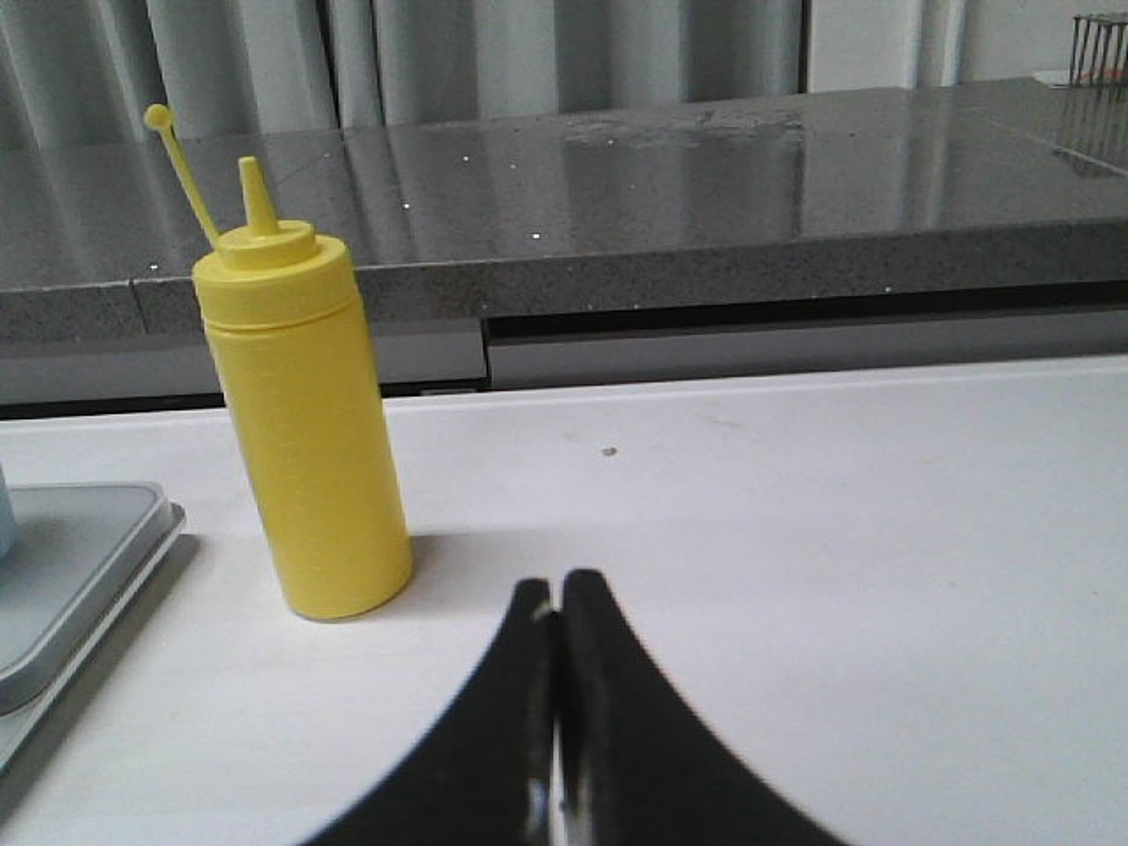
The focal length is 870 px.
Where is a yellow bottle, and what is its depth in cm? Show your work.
Position in the image: (275, 286)
Opposite edges: (218, 370), (367, 327)
Apparent size = sqrt((367 - 218)^2 + (370 - 327)^2) = 155 px
Real size ≈ 6.1 cm
Depth = focal length * real size / apparent size = 870 * 6.1 / 155 = 34.2 cm
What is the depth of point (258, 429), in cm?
35.1
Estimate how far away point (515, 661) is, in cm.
8.8
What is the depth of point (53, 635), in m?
0.349
